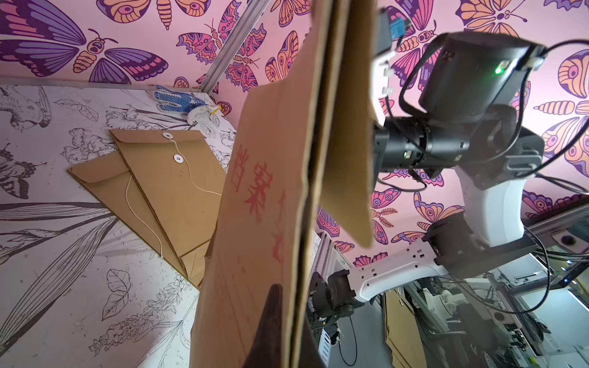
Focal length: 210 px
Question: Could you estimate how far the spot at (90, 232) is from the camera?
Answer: 331 millimeters

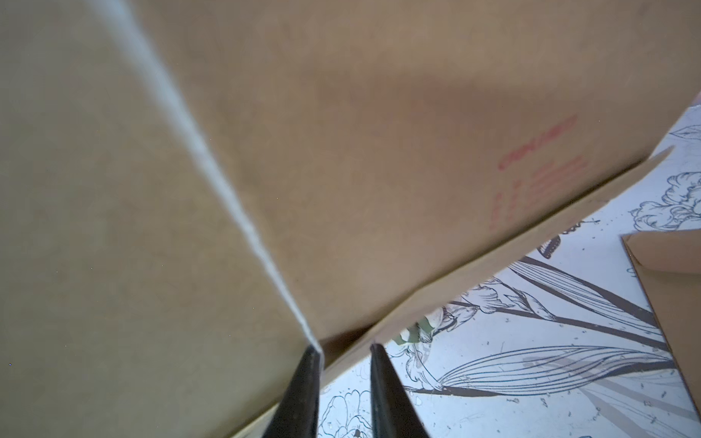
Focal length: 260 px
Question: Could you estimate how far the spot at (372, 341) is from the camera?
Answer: 107 millimeters

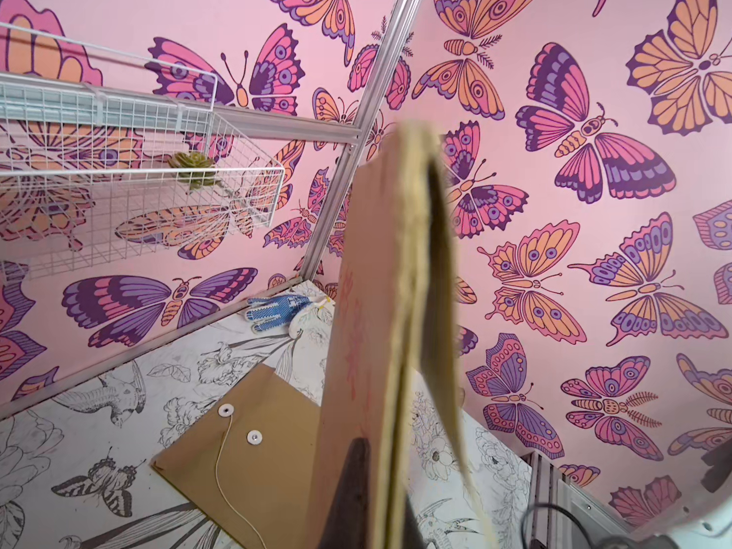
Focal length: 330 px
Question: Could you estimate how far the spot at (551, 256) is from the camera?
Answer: 675 millimeters

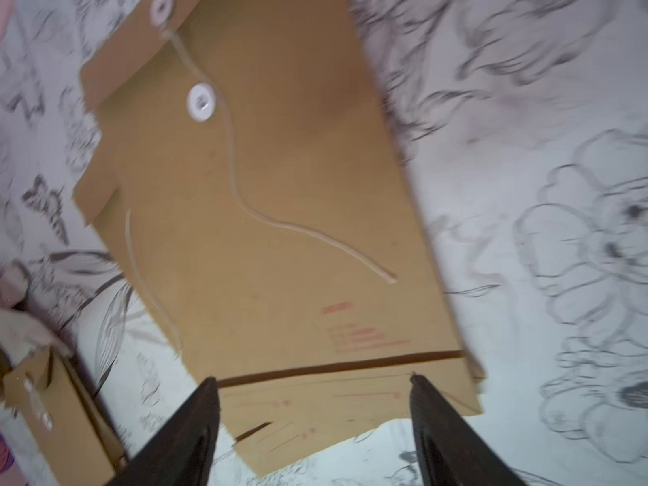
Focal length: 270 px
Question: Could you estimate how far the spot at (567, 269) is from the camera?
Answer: 154 millimeters

